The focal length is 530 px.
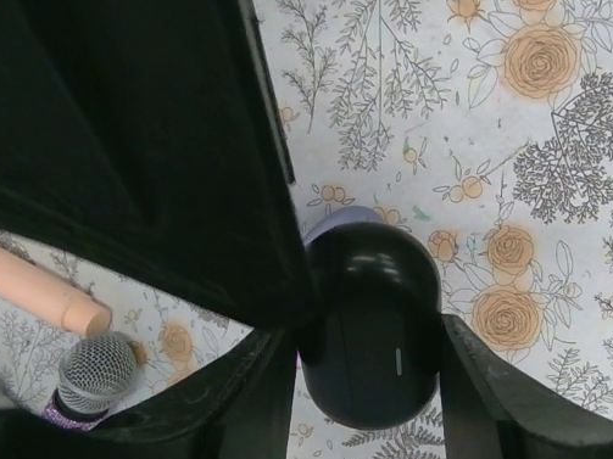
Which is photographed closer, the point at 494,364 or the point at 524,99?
the point at 494,364

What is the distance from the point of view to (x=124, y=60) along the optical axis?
76 mm

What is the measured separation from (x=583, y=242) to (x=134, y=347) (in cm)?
32.9

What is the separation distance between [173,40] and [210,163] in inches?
0.71

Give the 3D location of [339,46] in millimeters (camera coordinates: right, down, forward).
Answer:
(22, -113, 330)

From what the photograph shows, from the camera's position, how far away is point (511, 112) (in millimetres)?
288

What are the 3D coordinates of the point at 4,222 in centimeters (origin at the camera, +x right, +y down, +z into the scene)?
(-4.4, -0.1, 8.3)

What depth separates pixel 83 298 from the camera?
0.413 meters

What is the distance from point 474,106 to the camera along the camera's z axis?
0.296m

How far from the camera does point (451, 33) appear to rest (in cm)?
30.0

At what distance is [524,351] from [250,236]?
253mm

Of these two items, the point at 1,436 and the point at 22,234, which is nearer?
the point at 1,436

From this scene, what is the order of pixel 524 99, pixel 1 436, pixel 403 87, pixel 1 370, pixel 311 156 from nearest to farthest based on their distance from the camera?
pixel 1 436 < pixel 524 99 < pixel 403 87 < pixel 311 156 < pixel 1 370

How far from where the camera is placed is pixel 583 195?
0.895 feet

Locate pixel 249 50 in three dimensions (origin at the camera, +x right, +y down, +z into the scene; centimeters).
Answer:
(-0.7, -2.3, 7.2)

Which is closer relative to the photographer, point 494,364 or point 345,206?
point 494,364

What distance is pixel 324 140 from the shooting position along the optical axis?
0.338 metres

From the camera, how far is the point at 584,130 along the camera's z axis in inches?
10.67

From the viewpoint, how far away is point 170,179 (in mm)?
85

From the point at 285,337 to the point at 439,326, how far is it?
0.130ft

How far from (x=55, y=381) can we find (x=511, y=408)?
0.460 m

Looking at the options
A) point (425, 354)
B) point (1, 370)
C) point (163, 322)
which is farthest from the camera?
point (1, 370)

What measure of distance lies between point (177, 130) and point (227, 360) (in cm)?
4.7
